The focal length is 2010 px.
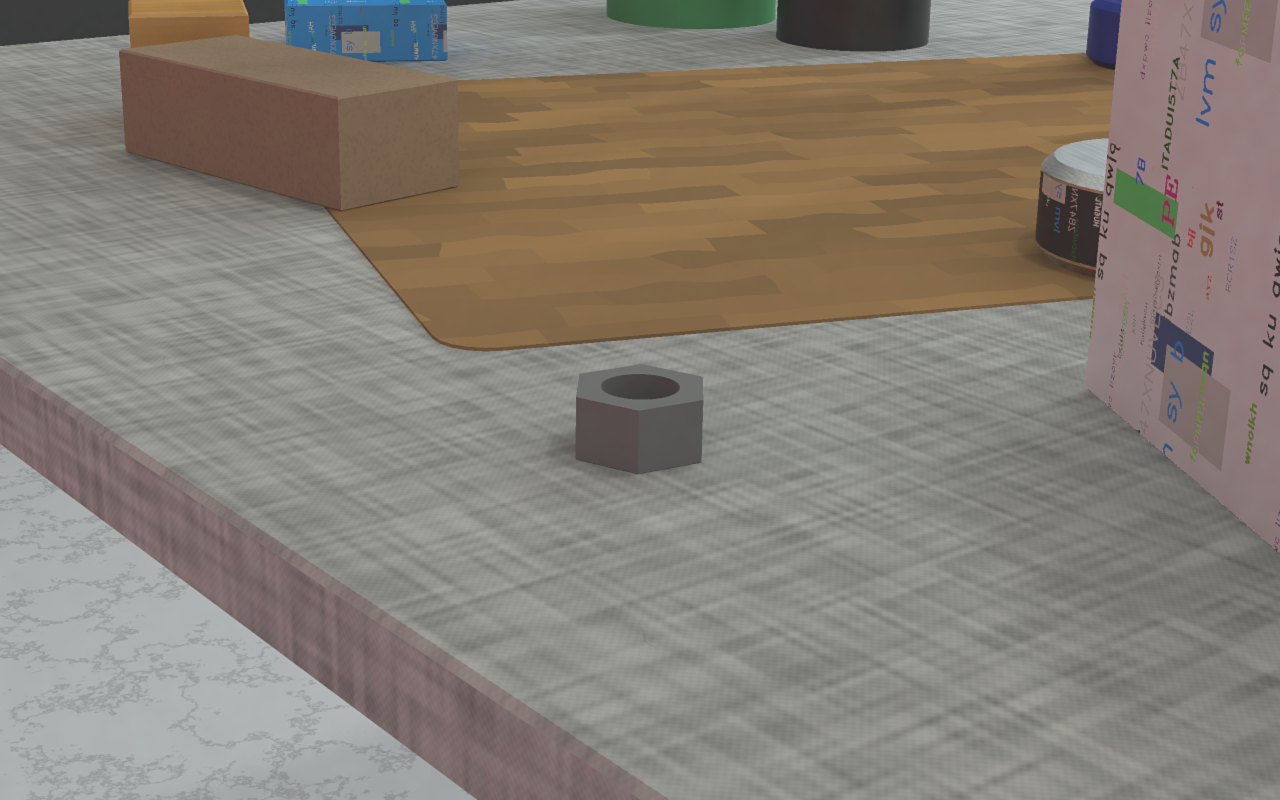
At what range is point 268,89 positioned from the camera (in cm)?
75.9

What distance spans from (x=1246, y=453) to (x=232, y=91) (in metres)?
0.445

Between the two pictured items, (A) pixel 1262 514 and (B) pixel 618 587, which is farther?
(A) pixel 1262 514

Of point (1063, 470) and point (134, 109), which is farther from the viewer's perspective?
point (134, 109)

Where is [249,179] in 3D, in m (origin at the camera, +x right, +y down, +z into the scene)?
(-0.152, -0.086, 0.781)

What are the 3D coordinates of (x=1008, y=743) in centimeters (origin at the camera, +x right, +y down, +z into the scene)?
(6.9, 6.4, 37.5)

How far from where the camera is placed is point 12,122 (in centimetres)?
89.6

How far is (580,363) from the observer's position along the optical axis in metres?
0.585

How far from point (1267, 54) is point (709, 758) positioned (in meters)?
0.214

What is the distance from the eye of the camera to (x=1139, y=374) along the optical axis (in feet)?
1.749

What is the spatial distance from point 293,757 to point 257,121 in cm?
126.0

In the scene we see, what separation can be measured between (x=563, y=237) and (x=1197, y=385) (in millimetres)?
280

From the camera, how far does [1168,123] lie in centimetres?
50.9

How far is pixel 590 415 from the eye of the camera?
0.504 m

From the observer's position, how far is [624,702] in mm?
387

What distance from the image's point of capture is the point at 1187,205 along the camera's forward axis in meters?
0.500

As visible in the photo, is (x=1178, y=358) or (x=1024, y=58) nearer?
(x=1178, y=358)
